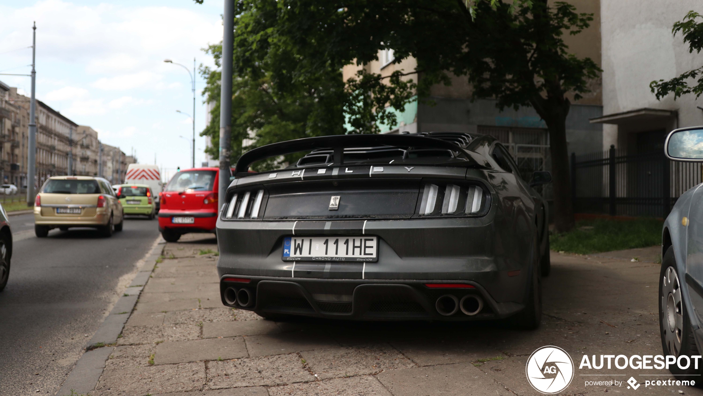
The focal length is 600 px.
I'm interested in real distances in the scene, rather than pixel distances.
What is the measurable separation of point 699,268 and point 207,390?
246 cm

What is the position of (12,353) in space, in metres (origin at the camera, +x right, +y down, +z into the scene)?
(-2.40, 1.10, 4.27)

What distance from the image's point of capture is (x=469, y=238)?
3529mm

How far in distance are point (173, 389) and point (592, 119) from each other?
1578cm

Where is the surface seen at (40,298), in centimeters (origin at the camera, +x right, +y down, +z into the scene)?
(-337, 109, 654)

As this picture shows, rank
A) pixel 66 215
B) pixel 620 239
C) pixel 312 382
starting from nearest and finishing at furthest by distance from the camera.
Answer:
pixel 312 382
pixel 620 239
pixel 66 215

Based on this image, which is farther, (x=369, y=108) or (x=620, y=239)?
(x=369, y=108)

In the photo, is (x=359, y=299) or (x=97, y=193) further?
(x=97, y=193)

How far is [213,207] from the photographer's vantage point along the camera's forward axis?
44.0ft

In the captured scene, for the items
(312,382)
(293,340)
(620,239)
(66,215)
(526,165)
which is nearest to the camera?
(312,382)

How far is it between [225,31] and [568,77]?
6.59 m

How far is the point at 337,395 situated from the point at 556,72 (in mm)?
10219

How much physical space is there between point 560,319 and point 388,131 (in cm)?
1788

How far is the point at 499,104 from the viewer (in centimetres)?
1275

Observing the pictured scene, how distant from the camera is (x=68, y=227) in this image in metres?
15.1

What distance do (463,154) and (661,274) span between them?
1304 millimetres

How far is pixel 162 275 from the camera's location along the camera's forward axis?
8023 millimetres

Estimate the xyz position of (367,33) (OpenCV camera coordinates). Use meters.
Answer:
(0.31, -3.10, 11.40)

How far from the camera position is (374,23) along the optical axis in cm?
1150

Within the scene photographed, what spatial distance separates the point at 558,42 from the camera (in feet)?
39.1

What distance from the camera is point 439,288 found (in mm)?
3506

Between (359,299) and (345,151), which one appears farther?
(345,151)

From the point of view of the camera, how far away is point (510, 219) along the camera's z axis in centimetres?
380
